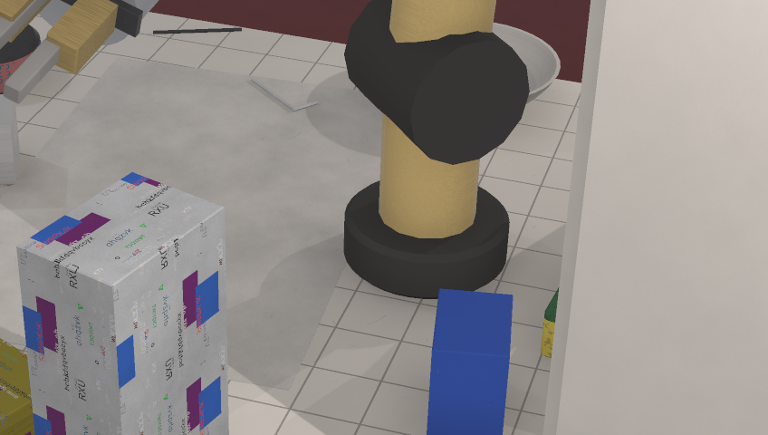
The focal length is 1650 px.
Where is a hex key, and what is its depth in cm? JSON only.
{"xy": [282, 100], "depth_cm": 131.7}
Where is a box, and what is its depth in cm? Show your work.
Location: (469, 363)
Edge pixels: (431, 361), (508, 366)
Span in pixels = sqrt((508 - 431)^2 + (366 - 361)^2) = 77 px
Real span ≈ 4.4 cm
Distance from the camera = focal length * real span / span in pixels = 1650 * 4.4 / 77 = 94.3 cm
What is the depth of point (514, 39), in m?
1.369
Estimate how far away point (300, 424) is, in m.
0.979
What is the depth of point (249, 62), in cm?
137.8
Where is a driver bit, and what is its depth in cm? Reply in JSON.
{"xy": [196, 31], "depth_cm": 142.0}
